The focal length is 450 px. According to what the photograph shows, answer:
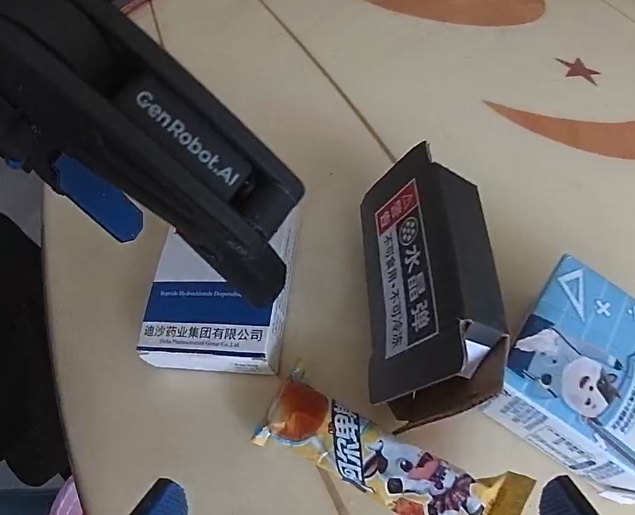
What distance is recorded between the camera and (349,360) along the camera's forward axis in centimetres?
18.8

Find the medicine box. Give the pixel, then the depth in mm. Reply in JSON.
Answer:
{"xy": [216, 318], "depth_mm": 183}

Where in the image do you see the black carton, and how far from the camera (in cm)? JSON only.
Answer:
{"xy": [426, 273], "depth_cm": 15.3}

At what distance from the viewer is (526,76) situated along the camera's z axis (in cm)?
28.4

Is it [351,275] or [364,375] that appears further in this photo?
[351,275]

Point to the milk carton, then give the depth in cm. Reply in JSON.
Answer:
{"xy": [606, 375], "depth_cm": 12.7}

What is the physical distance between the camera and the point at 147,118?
80mm

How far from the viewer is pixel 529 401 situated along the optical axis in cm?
12.9

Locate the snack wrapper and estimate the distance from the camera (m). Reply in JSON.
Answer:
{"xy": [396, 469], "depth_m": 0.135}

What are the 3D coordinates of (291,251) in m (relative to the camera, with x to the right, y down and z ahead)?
(-0.012, -0.003, 0.211)

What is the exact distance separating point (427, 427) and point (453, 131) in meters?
0.175

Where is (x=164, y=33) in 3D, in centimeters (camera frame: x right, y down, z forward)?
(-15.1, -22.8, 38.2)

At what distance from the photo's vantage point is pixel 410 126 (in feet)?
0.854

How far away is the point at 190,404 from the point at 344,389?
2.77 inches

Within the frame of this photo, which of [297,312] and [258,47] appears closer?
[297,312]

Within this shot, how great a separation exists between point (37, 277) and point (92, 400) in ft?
0.769

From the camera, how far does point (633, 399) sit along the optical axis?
12.1 cm

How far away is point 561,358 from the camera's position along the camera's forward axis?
0.133m

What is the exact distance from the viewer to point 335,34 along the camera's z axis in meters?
0.330

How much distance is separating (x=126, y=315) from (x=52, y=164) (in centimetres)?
9.0

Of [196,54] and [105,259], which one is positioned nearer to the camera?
[105,259]
